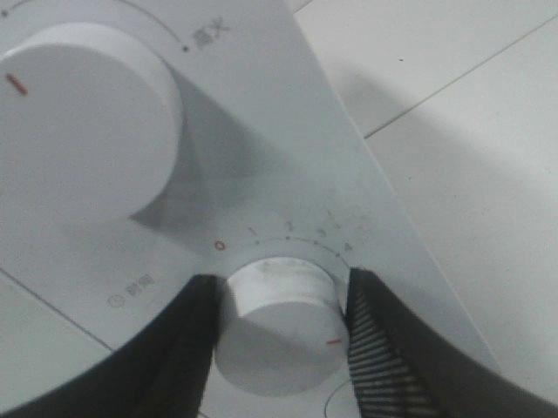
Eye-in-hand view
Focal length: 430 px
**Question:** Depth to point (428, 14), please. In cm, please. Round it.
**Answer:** ~53 cm.

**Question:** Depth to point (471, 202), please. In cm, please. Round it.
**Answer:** ~27 cm.

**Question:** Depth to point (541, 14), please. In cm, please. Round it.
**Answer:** ~38 cm.

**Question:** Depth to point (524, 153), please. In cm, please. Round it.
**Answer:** ~28 cm.

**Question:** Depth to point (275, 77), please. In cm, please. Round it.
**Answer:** ~10 cm.

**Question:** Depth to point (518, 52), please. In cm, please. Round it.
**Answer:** ~36 cm.

